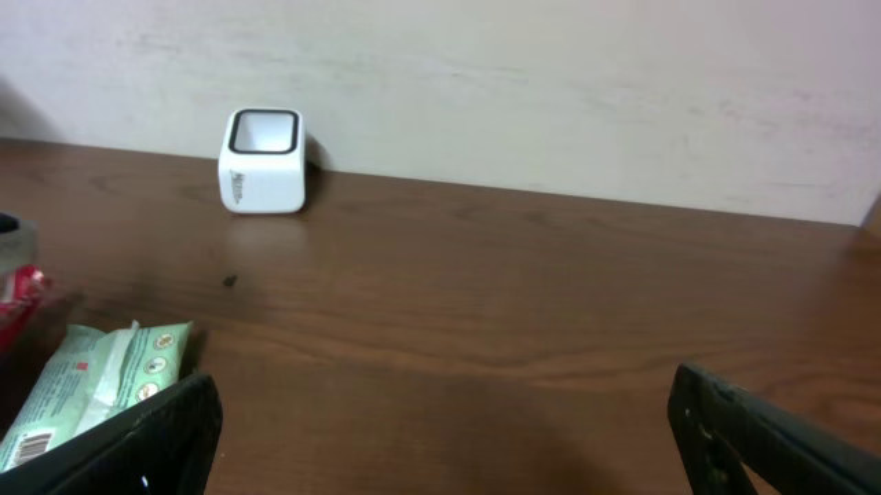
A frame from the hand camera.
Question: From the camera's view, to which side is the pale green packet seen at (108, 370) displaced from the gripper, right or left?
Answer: left

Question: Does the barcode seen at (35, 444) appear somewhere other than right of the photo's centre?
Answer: yes

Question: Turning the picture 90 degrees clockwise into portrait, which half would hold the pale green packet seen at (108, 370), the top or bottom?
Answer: top

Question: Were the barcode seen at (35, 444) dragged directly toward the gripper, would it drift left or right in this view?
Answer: right

